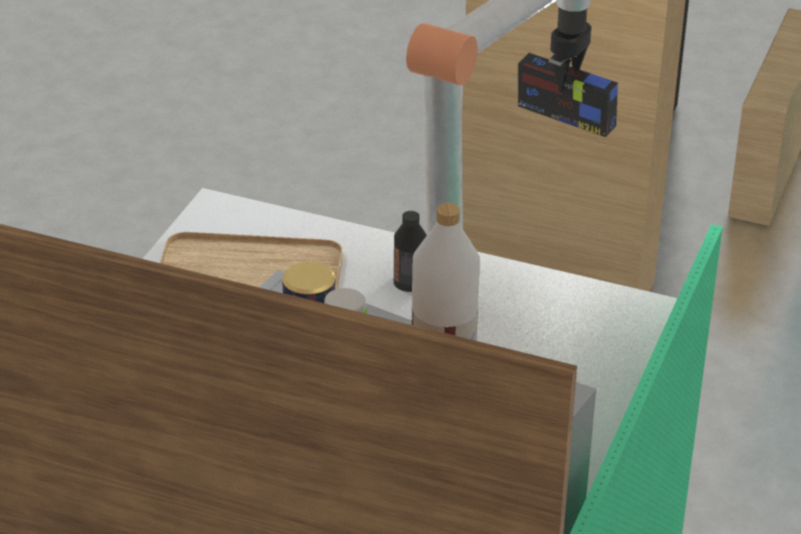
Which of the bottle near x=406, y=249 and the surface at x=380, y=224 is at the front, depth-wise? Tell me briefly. Looks like the bottle near x=406, y=249.
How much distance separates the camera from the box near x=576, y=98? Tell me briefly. Approximately 3.42 metres.
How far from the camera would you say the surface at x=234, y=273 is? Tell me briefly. Around 3.46 metres.
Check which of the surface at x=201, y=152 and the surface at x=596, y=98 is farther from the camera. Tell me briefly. The surface at x=201, y=152, it's more distant.
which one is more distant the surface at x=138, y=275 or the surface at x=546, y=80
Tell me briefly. The surface at x=546, y=80 lies farther out.
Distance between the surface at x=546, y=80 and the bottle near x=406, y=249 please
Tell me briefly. Straight line: 0.38 metres.
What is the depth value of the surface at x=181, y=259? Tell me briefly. 3.49 metres.
